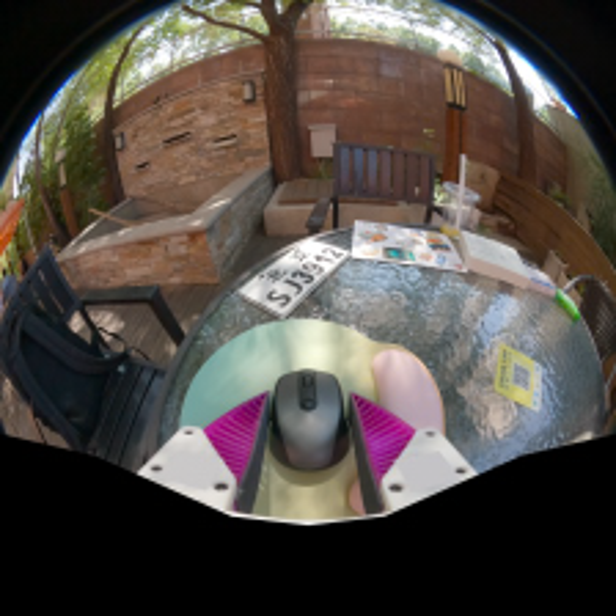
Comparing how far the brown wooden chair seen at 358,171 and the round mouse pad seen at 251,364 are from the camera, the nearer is the round mouse pad.
